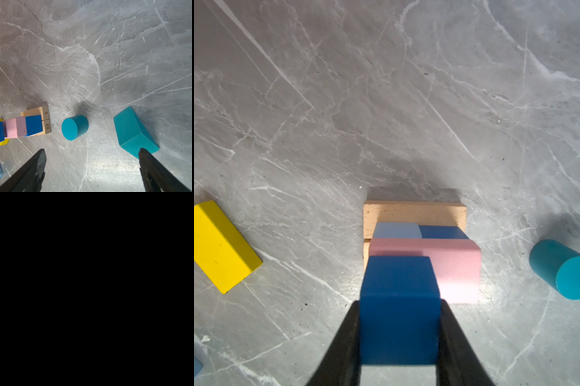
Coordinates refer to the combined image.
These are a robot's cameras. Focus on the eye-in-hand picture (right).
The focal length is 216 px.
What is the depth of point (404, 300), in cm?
7.9
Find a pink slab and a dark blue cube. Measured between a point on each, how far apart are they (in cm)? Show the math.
Pink slab: pixel (455, 267), depth ≈ 11.4 cm
Dark blue cube: pixel (399, 311), depth ≈ 7.9 cm
Gap in the image plane ≈ 3.0 cm
Depth gap = 11.4 − 7.9 = 3.5 cm
Distance = √(gap in the image plane² + depth gap²) = √(3.0² + 3.5²) = 4.6 cm
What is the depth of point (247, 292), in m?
0.180
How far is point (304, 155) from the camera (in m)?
0.166
